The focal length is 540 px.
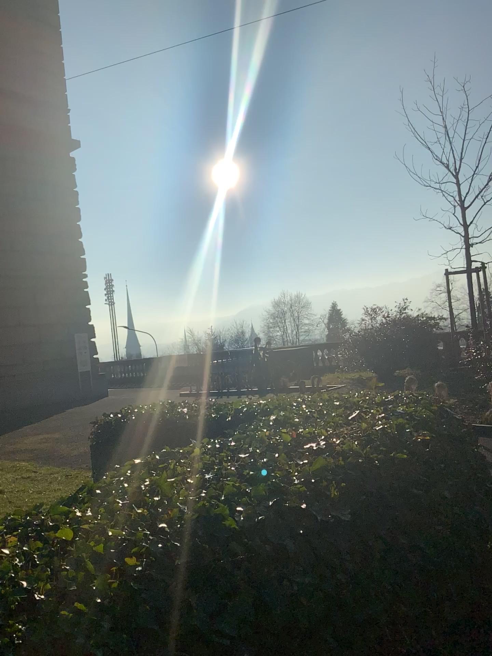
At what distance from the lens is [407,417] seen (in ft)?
9.10

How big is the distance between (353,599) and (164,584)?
0.70 meters

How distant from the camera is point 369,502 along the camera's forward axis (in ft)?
6.38

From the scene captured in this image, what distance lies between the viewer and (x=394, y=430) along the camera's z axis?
8.27 ft

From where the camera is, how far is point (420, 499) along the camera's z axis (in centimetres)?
216

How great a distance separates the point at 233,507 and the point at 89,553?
0.48m

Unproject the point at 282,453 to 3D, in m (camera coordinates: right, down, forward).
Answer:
(0.14, 0.50, 2.05)

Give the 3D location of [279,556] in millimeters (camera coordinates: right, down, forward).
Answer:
(94, 641, 1485)

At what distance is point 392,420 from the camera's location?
106 inches

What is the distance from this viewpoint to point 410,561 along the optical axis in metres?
1.87

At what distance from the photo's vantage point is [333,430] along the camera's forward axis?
7.81 ft

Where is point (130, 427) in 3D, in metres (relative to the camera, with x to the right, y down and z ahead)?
(-0.96, 0.90, 4.58)

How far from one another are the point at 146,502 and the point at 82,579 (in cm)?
47

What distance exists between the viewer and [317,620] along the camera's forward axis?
1454 mm

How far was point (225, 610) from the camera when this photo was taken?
1.25 metres
